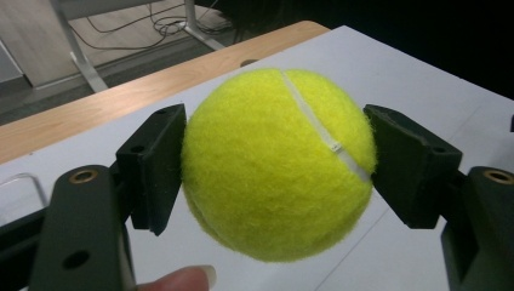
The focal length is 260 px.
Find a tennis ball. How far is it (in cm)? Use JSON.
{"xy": [275, 164], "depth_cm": 5.8}
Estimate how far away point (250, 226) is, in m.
0.064
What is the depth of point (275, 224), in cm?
6.2
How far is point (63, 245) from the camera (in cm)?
5.1
